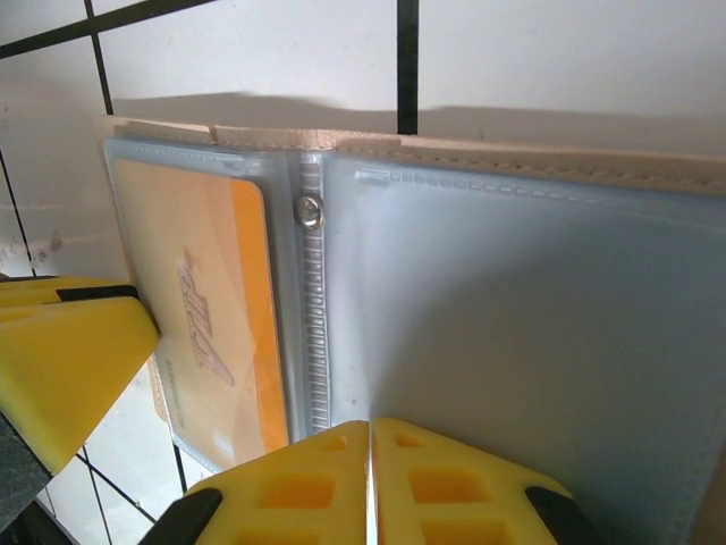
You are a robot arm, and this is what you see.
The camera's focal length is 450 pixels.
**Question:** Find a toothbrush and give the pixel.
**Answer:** not in view

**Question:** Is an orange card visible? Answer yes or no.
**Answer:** yes

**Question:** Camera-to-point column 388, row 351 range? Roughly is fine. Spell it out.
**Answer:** eight centimetres

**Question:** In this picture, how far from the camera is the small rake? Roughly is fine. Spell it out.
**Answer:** small rake not found

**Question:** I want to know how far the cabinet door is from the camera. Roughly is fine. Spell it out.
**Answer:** not in this picture

